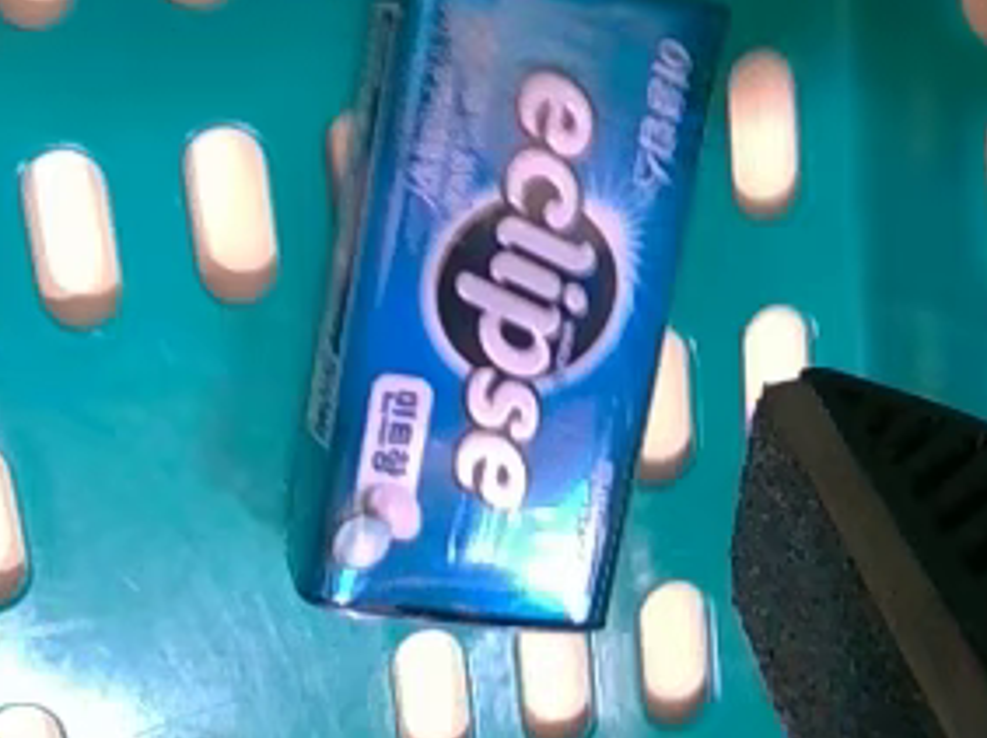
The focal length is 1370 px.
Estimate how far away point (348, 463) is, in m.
0.161
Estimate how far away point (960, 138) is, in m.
0.166
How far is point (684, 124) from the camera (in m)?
0.158
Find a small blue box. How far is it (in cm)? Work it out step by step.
Pixel: (530, 110)
Opposite edges: (335, 267), (658, 332)
Span in pixels = √((658 - 335)² + (332 - 267)²) = 329 px
Actual span ≈ 3.9 cm
Distance = focal length · actual span / span in pixels = 1370 · 3.9 / 329 = 16.2 cm
